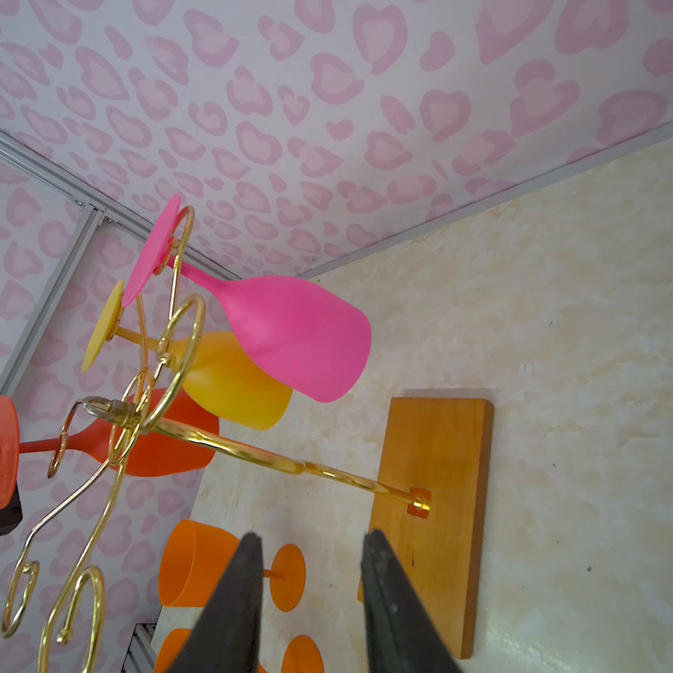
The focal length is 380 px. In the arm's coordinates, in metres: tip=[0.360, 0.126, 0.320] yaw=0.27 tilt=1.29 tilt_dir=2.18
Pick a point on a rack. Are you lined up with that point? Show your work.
Rack: at (442, 454)
Going straight down, the gripper lands at: (642, 614)
Error right in the image ≈ -0.109 m
Error up in the image ≈ 0.134 m
Image right, in the arm's axes = (cos(yaw), sin(yaw)) = (cos(0.27), sin(0.27)) = (0.964, 0.267)
Image up, in the arm's axes = (-sin(yaw), cos(yaw)) = (-0.267, 0.964)
Move = error right × image right + error up × image up = -0.109 × (0.964, 0.267) + 0.134 × (-0.267, 0.964) = (-0.141, 0.100) m
Target = tip + move = (0.360, 0.126) + (-0.141, 0.100) = (0.219, 0.226) m
Distance to move = √((-0.141)² + 0.100²) = 0.173 m
Lined up (within 0.02 m)? 0.173 ≥ 0.02, so no
